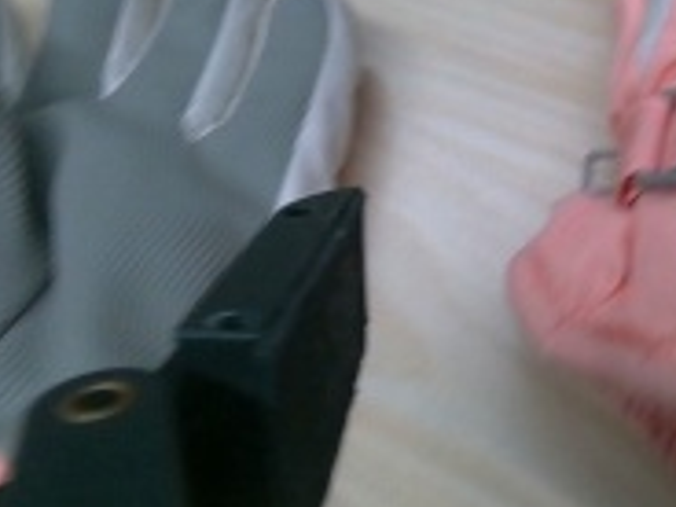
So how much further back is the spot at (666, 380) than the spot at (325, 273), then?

1.6 inches

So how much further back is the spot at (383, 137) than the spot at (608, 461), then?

1.9 inches

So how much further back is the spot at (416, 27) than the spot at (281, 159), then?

1.6 inches

